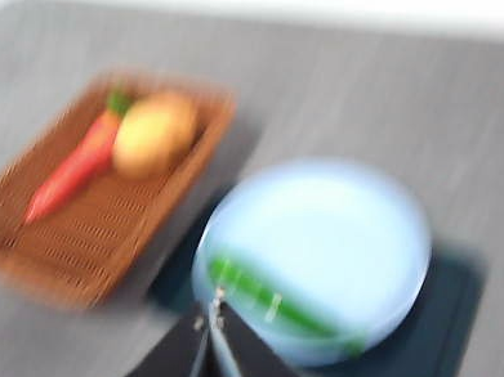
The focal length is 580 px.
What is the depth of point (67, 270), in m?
0.552
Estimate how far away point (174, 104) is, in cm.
60.7
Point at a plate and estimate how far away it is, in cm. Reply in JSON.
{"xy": [329, 232], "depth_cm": 54.1}
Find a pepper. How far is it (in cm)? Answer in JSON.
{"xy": [284, 303], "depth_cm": 49.3}
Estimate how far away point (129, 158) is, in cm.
59.8
